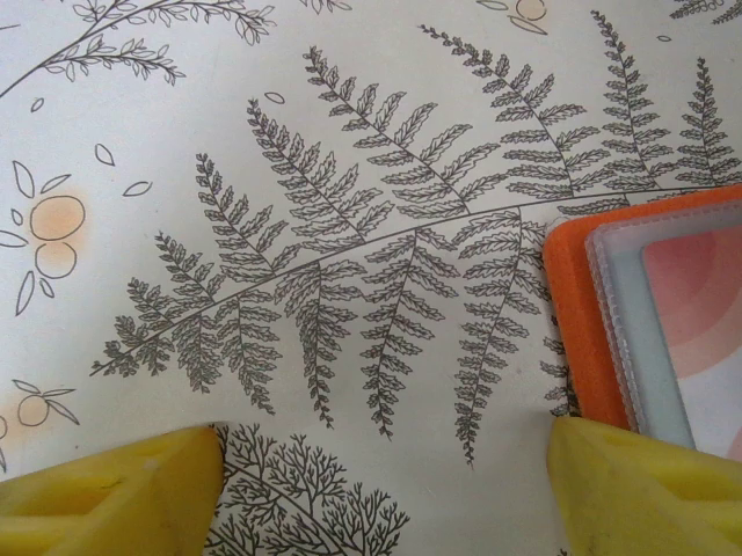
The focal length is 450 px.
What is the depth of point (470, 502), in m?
0.09
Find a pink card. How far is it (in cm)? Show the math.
Position in the image: (693, 271)
Opposite edges: (692, 236), (692, 431)
Size in pixels = 431 − 236 = 195 px
Actual size ≈ 3.9 cm
Depth = focal length × actual size / size in pixels = 450 × 3.9 / 195 = 9.0 cm
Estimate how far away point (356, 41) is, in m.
0.11
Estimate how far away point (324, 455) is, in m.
0.10
